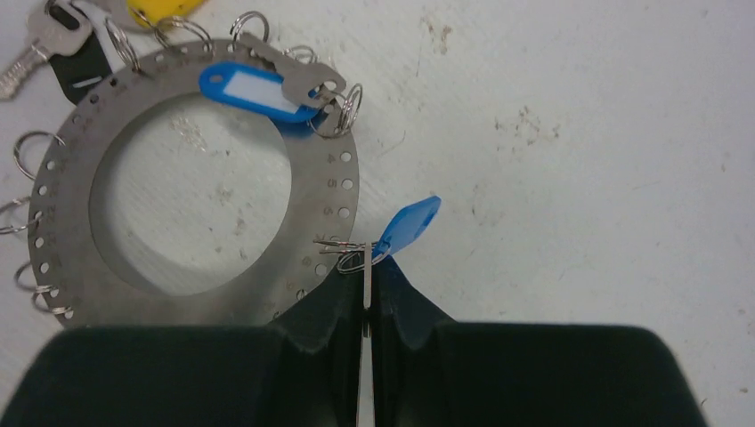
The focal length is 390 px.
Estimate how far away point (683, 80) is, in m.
0.224
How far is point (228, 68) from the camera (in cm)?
16.0
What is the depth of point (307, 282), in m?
0.176
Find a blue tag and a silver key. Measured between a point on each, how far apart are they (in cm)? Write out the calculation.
Blue tag: pixel (237, 84), depth ≈ 15.9 cm
Silver key: pixel (51, 40), depth ≈ 17.2 cm
Difference across the image ≈ 9.2 cm
Depth difference = 17.2 - 15.9 = 1.3 cm
Straight-line distance = √(difference across the image² + depth difference²) = √(9.2² + 1.3²) = 9.3 cm
